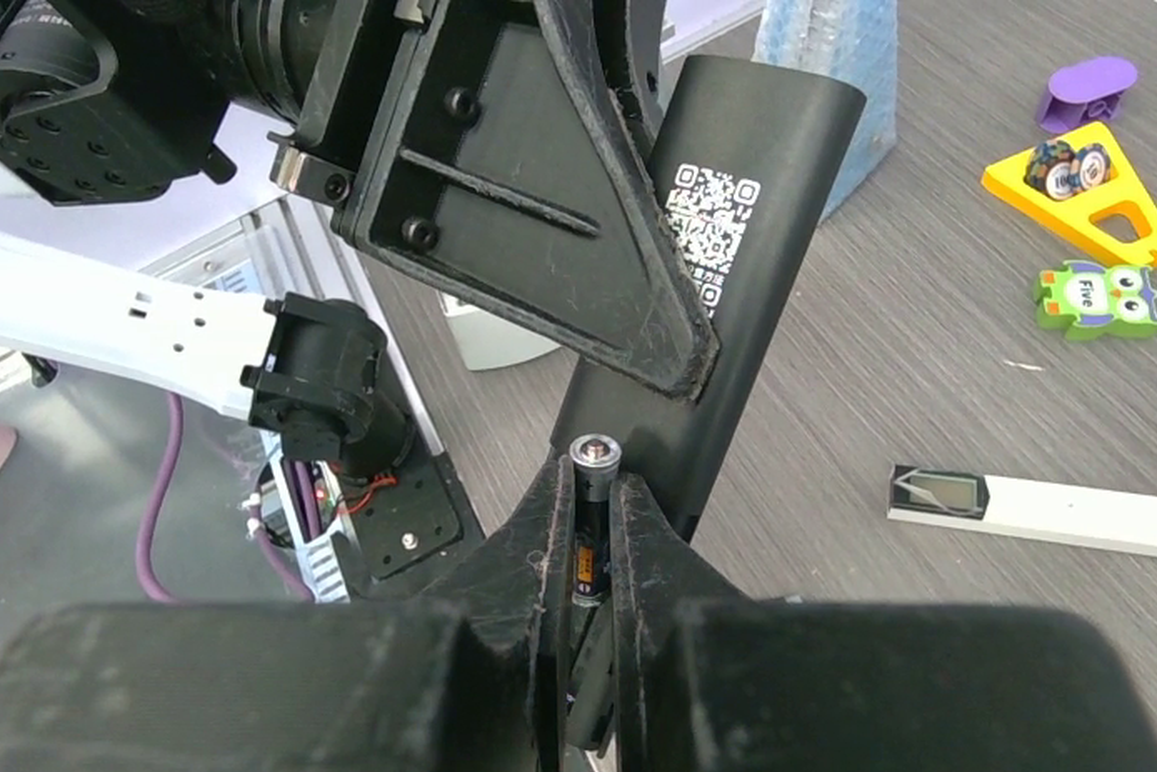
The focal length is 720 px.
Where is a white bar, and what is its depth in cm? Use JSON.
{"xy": [1047, 512], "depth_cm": 41.4}
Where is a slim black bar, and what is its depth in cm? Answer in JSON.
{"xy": [742, 174], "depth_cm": 14.2}
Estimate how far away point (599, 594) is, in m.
0.146
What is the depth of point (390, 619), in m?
0.033
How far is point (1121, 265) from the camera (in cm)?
49.4
